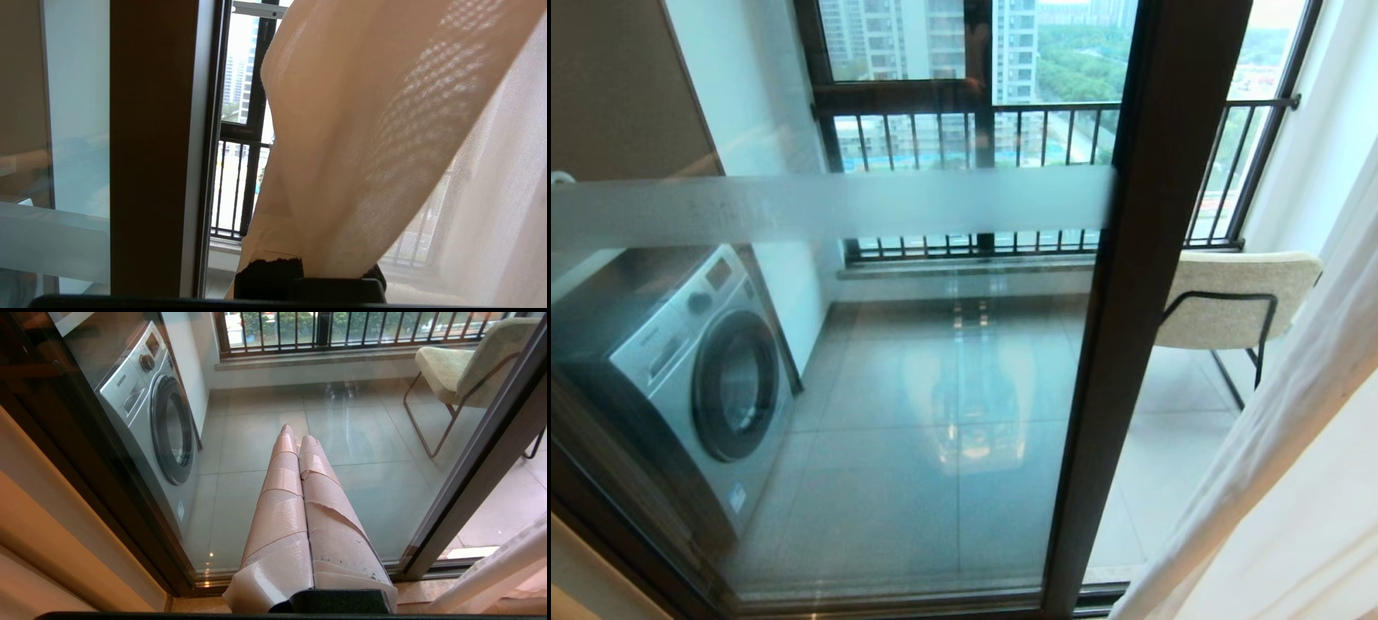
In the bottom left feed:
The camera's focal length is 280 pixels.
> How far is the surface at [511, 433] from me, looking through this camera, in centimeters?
48.4 cm or so.
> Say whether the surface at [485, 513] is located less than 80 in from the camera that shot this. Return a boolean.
True
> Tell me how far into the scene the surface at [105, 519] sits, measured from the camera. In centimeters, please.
54.8 cm or so.
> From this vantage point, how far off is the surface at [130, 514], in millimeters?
Close to 552 mm.
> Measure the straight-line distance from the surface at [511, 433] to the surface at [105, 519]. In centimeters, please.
Just about 77.5 cm.
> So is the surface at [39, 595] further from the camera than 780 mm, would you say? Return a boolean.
False
